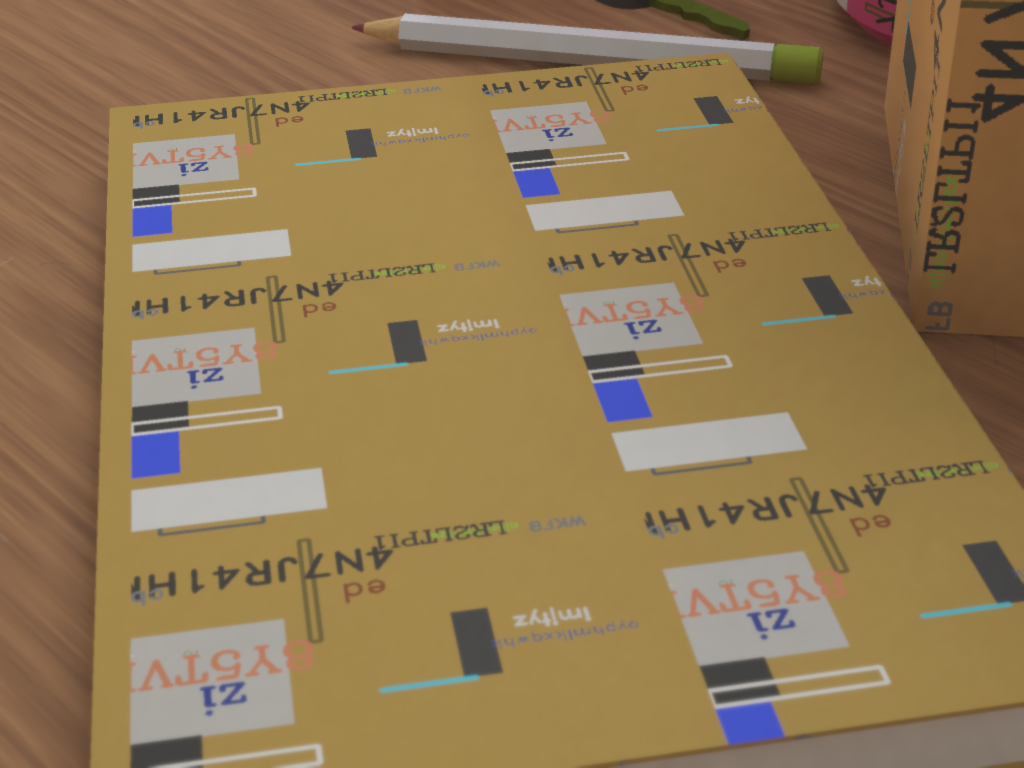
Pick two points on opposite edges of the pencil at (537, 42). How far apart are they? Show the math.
True size: about 11.7 cm
Opposite edges: (352, 27), (821, 66)
Apparent size = sqrt((821 - 352)^2 + (66 - 27)^2) = 471 px
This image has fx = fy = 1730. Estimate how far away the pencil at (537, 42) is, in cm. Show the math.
Distance from the camera = focal length * true size / apparent size = 1730 * 11.7 / 471 = 43.0 cm
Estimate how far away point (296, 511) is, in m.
0.262
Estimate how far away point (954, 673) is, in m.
0.232
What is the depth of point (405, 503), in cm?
26.3
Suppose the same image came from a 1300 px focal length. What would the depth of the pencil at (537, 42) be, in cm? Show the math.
Distance from the camera = focal length * true size / apparent size = 1300 * 11.7 / 471 = 32.3 cm
